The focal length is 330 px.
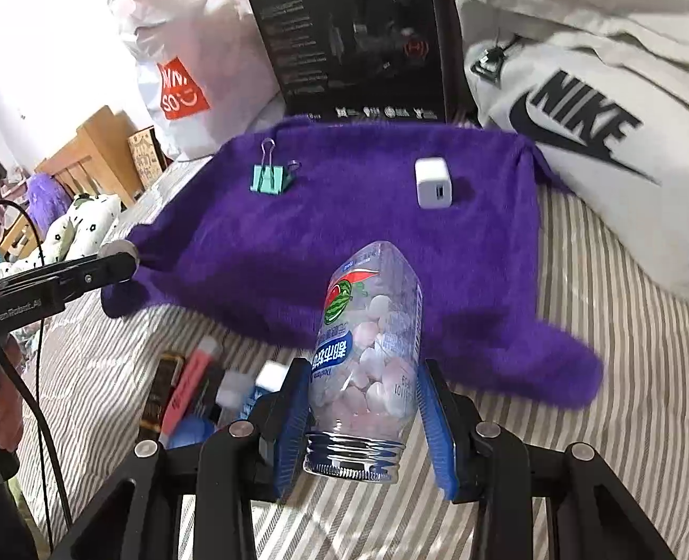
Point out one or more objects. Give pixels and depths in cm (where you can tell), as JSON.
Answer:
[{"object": "clear candy bottle", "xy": [366, 348]}, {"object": "teal binder clip", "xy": [269, 178], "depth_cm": 30.6}, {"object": "dark bar", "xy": [164, 390], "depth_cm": 19.8}, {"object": "white charger cube", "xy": [434, 184], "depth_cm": 22.6}, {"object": "pink marker", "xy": [189, 380], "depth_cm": 19.6}]

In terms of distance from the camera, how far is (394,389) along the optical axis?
0.321ft

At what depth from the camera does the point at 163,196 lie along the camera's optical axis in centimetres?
40.5

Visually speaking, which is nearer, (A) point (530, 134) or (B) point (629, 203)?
(B) point (629, 203)

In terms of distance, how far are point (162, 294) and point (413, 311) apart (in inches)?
8.90

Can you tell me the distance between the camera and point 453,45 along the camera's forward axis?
25.8 cm

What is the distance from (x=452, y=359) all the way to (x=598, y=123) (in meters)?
0.19

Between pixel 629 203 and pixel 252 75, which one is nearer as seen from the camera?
pixel 629 203

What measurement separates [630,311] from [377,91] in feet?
1.07

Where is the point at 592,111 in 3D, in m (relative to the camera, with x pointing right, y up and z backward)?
(0.166, 0.117, -0.150)

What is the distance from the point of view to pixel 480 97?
0.874ft

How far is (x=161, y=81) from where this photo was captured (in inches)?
12.90

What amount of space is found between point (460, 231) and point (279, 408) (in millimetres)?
183

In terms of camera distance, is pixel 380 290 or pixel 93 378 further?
pixel 93 378

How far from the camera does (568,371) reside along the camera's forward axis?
0.410ft

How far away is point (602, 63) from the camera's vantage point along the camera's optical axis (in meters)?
0.13

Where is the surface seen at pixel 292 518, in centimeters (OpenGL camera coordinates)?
(-3.0, -12.6, -13.8)

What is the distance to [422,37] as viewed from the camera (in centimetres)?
24.8
